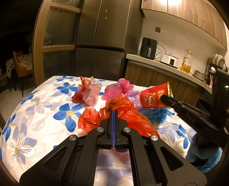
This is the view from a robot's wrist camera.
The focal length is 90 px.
the red plastic bag at [122, 114] distance to camera: 13.5cm
distance between the spot at pixel [113, 63] and the flowered tablecloth at [42, 108]: 79.1cm
the cup at [153, 97] depth (from camera): 19.9cm
dist the cup at [153, 97] to the spot at pixel [161, 121]: 11.0cm
the pink bag at [117, 91] camera distance: 28.4cm
the flowered tablecloth at [42, 108] observed depth: 19.5cm
camera proximity the spot at pixel [58, 101] vs the spot at pixel [113, 63]: the spot at pixel [58, 101]
